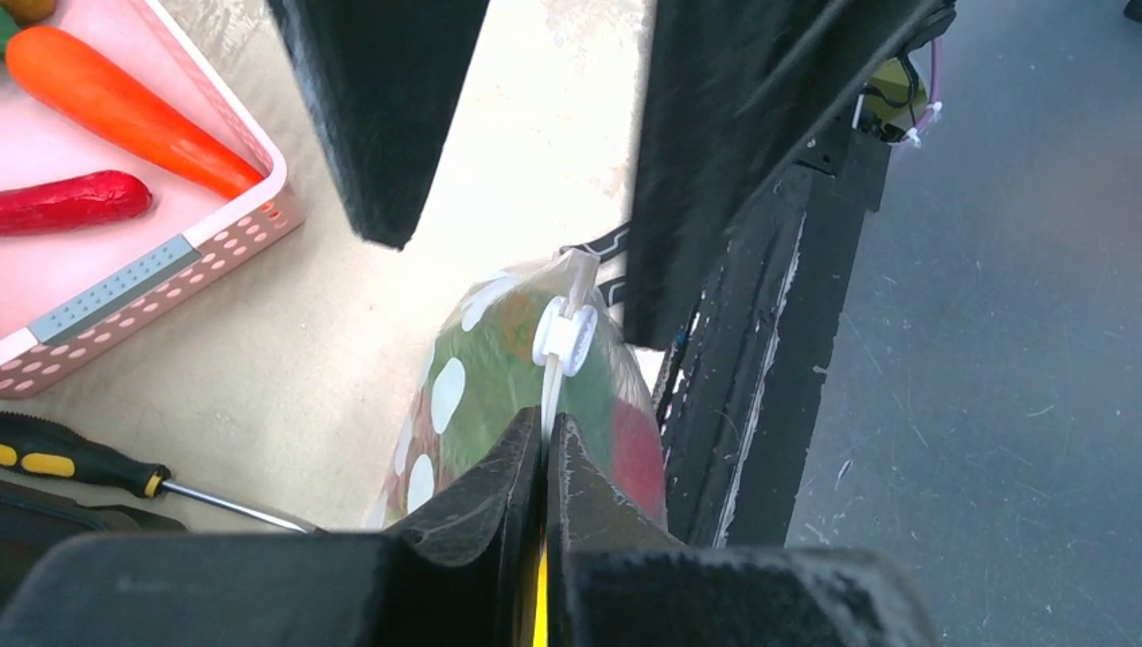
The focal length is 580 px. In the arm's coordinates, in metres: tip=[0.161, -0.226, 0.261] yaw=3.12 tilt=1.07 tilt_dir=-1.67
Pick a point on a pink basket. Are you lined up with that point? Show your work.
Pink basket: pixel (81, 302)
Spot straight below the gripper: (506, 443)
Error right in the picture: about -0.214 m
Error up in the picture: about 0.062 m
Picture right, in the arm's axes = (cos(yaw), sin(yaw)) = (cos(3.12), sin(3.12)) = (-1.000, 0.022)
Picture up, in the arm's axes = (-sin(yaw), cos(yaw)) = (-0.022, -1.000)
Move = error right * picture right + error up * picture up = -0.214 * (-1.000, 0.022) + 0.062 * (-0.022, -1.000) = (0.213, -0.067) m
Goal = tip + move = (0.161, -0.226) + (0.213, -0.067) = (0.374, -0.293) m
Length of the move = sqrt(0.213^2 + (-0.067)^2) = 0.223 m
Lined up (within 0.02 m)? 0.223 >= 0.02, so no
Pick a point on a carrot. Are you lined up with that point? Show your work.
Carrot: pixel (57, 68)
Spot straight below the gripper: (506, 443)
Error right in the picture: about -0.274 m
Error up in the picture: about 0.211 m
Picture right, in the arm's axes = (cos(yaw), sin(yaw)) = (cos(3.12), sin(3.12)) = (-1.000, 0.022)
Picture up, in the arm's axes = (-sin(yaw), cos(yaw)) = (-0.022, -1.000)
Move = error right * picture right + error up * picture up = -0.274 * (-1.000, 0.022) + 0.211 * (-0.022, -1.000) = (0.269, -0.217) m
Goal = tip + move = (0.161, -0.226) + (0.269, -0.217) = (0.430, -0.443) m
Length of the move = sqrt(0.269^2 + (-0.217)^2) = 0.346 m
Lined up (within 0.02 m)? 0.346 >= 0.02, so no
